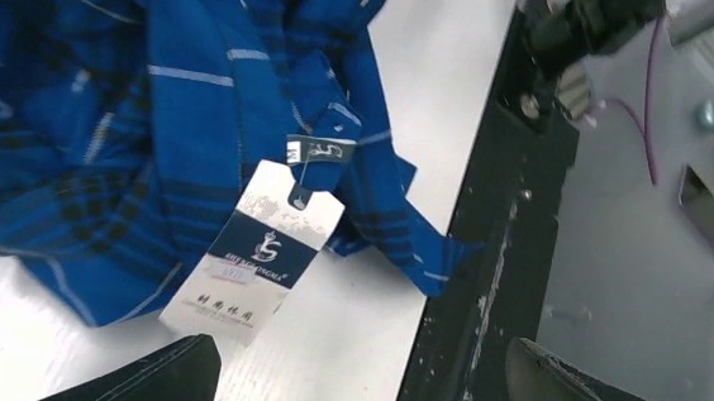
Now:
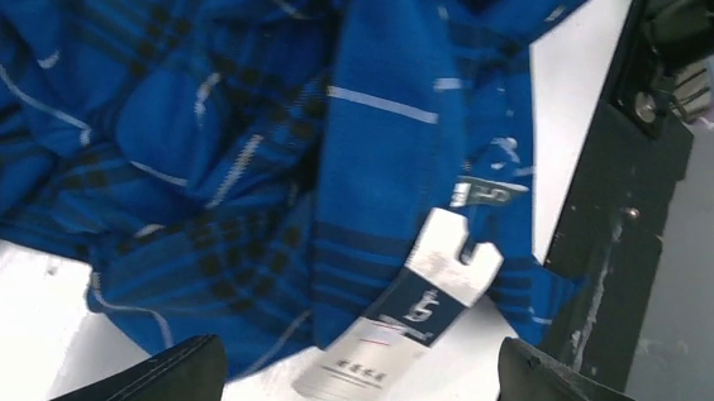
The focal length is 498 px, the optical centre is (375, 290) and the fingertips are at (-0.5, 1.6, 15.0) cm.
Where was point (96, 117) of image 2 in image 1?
[17, 98]
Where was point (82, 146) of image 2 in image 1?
[0, 120]
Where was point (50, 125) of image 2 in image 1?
out of view
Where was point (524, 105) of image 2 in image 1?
[371, 81]
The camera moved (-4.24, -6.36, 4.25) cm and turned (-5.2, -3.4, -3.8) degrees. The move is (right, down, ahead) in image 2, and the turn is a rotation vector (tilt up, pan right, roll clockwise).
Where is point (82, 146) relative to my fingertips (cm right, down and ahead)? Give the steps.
Same point in image 1: (0, 120)
Lens distortion: small
Without the rotation = (0, 120) rotated by (5.2, 3.4, 3.8) degrees = (45, 52)
Disparity in y = 52 − 146 = -94 px
Pixels from centre = 52 − 290 = -238 px
Depth = (focal length × move down − pixels from centre × move ahead) ÷ disparity = (498 × (-6.36) − (-238) × 4.25) ÷ (-94) = (-3167.28 − (-1011.5)) ÷ (-94) = -2155.78 ÷ (-94) = 22.9 cm
Right of the camera ≈ -13.6 cm
Down from the camera ≈ -6.8 cm
Offset = (right, down, depth) − fingertips = (-13.6, -6.8, 22.9) − (-0.5, 1.6, 15.0) = (-13.1, -8.4, 7.9) cm
Between the fingers? no
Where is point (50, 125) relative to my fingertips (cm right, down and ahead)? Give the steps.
Same point in image 1: out of view, so can't triangulate
Estimated depth ≈ 22.2 cm
Right of the camera ≈ -14.7 cm
Down from the camera ≈ -7.5 cm
Offset = (right, down, depth) − fingertips = (-14.7, -7.5, 22.2) − (-0.5, 1.6, 15.0) = (-14.2, -9.1, 7.2) cm
Between the fingers? no
